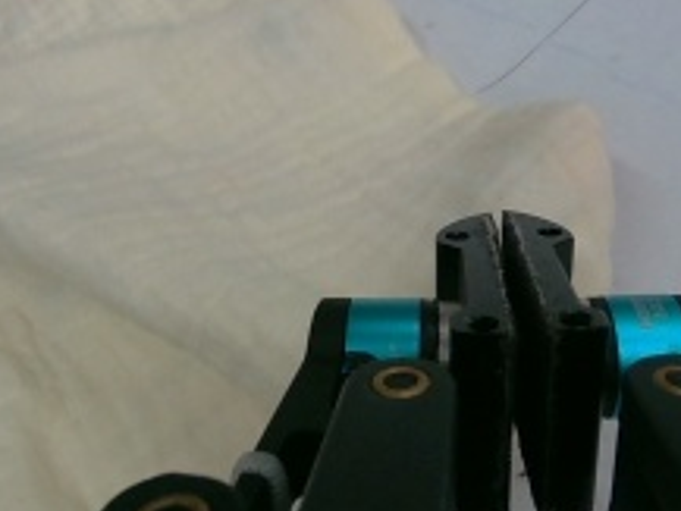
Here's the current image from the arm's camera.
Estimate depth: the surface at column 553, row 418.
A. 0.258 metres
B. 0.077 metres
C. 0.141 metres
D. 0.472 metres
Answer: B.
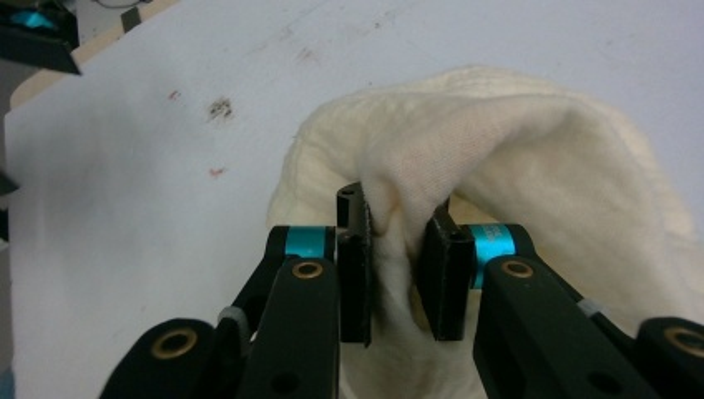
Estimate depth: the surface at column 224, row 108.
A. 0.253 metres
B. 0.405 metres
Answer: A.
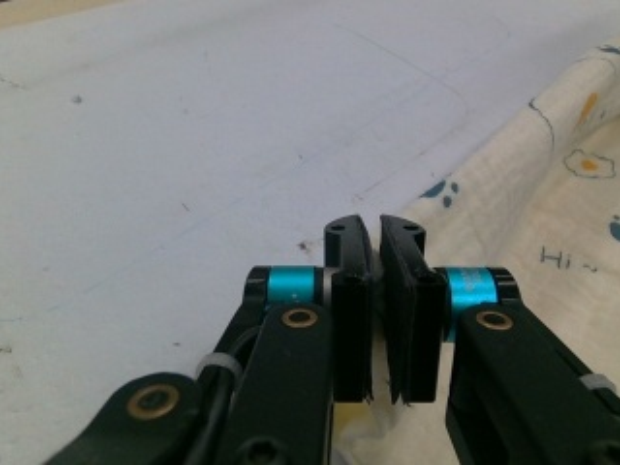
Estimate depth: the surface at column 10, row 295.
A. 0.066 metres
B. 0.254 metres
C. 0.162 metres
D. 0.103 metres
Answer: C.
